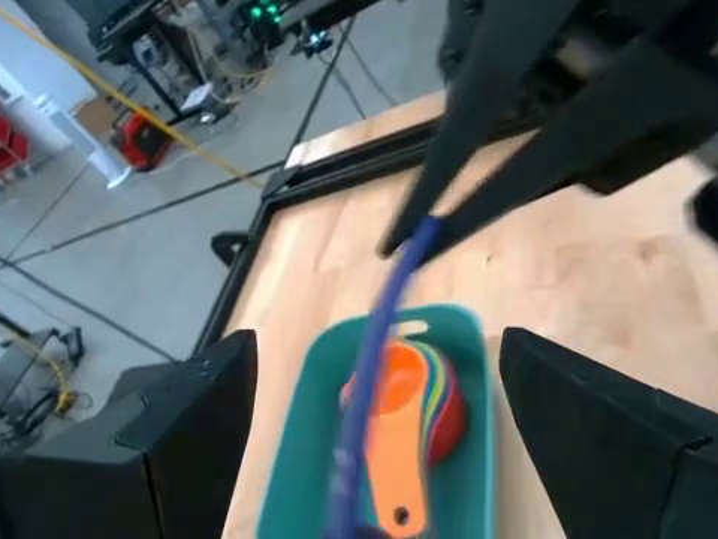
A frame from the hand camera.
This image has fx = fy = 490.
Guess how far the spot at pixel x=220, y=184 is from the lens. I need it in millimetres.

3043 mm.

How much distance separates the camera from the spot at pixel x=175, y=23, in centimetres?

372.4 cm.

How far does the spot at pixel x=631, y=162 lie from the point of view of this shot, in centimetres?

14.0 cm.

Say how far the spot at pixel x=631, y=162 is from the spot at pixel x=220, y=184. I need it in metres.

3.098 m.

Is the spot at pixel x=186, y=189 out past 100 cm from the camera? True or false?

True.

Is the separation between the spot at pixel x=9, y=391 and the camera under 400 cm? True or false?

True.

